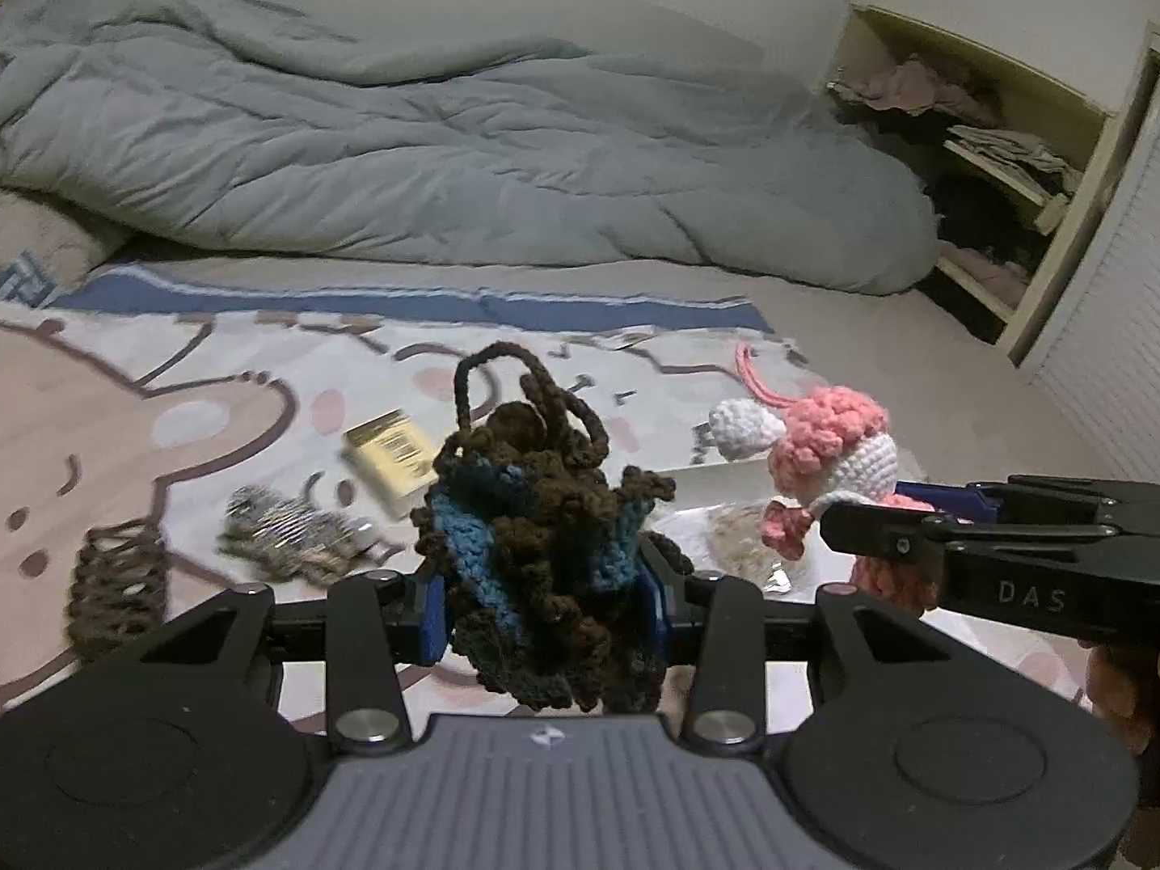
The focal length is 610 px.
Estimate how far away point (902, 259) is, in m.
1.078
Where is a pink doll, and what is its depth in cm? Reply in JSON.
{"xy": [831, 450], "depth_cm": 20.1}
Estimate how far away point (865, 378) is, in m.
0.795
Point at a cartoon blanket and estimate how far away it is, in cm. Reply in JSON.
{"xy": [103, 402], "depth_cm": 39.8}
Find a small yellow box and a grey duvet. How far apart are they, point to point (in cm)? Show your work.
Small yellow box: pixel (390, 458), depth: about 41.7 cm
Grey duvet: pixel (427, 143), depth: about 77.5 cm
Difference in the image plane: about 41.1 cm
Depth difference = 77.5 - 41.7 = 35.8 cm
Distance = sqrt(difference in the image plane^2 + depth difference^2) = sqrt(41.1^2 + 35.8^2) = 54.5 cm
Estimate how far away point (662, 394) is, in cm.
60.9
